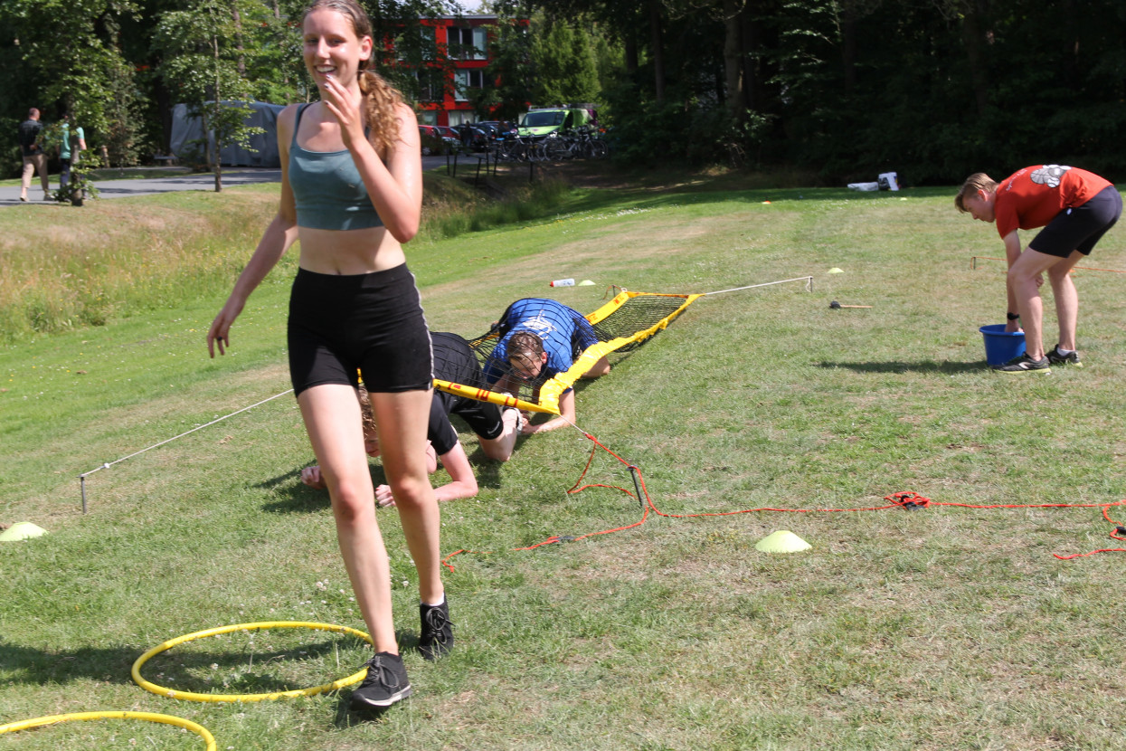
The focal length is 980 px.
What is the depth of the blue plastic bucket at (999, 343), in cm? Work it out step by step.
Opposite edges: (984, 345), (1025, 345)
Real size ≈ 29.2 cm
Size in pixels = 1025 − 984 = 41 px
Depth = focal length × real size ÷ size in pixels = 980 × 29.2 ÷ 41 = 698.0 cm
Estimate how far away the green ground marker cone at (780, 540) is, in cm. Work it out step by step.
Opposite edges: (754, 546), (812, 547)
Real size ≈ 25.4 cm
Size in pixels = √((812 − 754)² + (547 − 546)²) = 58 px
Depth = focal length × real size ÷ size in pixels = 980 × 25.4 ÷ 58 = 429.2 cm
